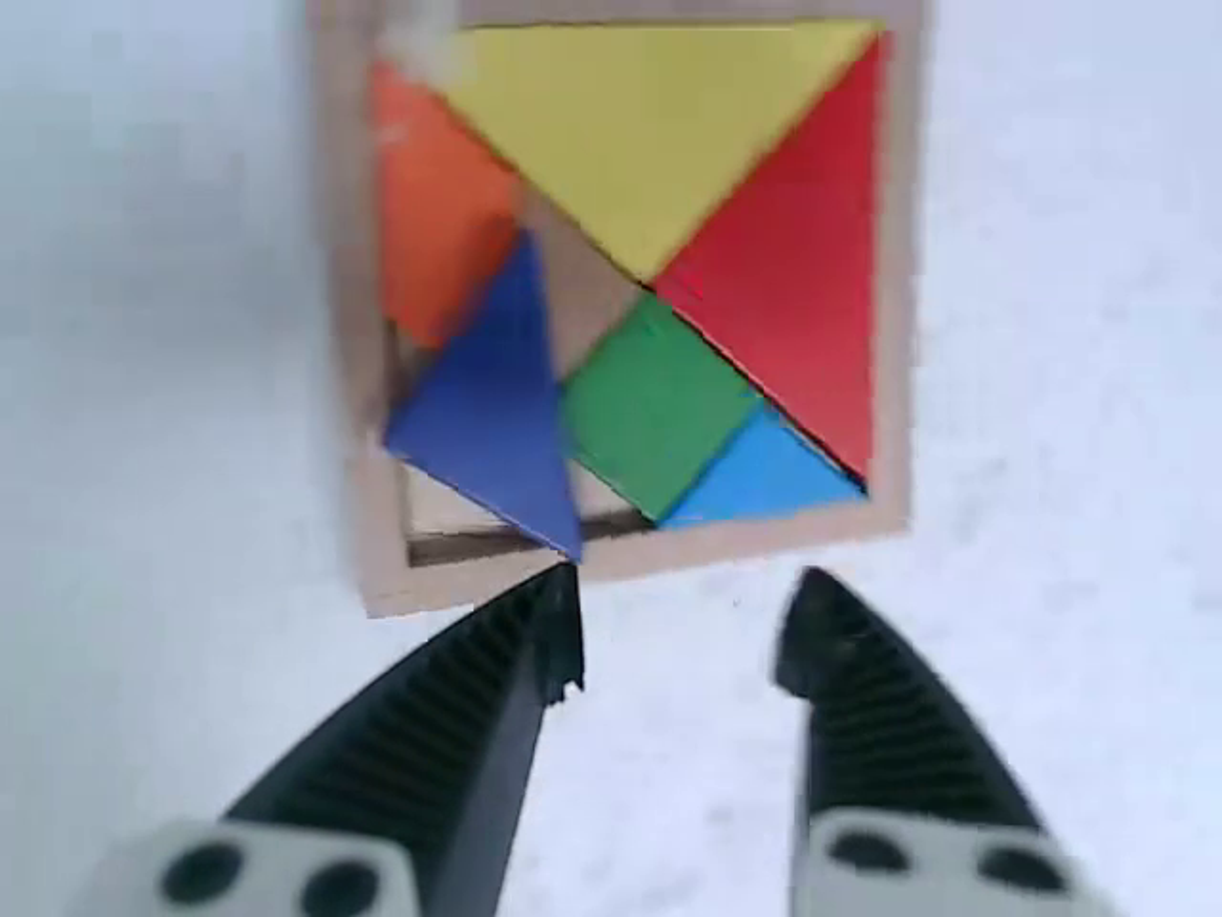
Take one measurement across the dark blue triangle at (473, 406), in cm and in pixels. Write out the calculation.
Actual size ≈ 3.3 cm
Opposite edges: (388, 419), (560, 394)
Size in the image = √((560 − 388)² + (419 − 394)²) = 174 px
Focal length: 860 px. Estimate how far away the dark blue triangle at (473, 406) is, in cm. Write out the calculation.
Distance from the camera = focal length × actual size ÷ size in the image = 860 × 3.3 ÷ 174 = 16.3 cm
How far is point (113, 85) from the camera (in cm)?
14.7
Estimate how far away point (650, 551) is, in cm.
17.8
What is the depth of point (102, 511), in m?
0.16
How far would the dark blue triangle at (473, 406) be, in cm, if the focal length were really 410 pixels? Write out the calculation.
Distance from the camera = focal length × actual size ÷ size in the image = 410 × 3.3 ÷ 174 = 7.8 cm
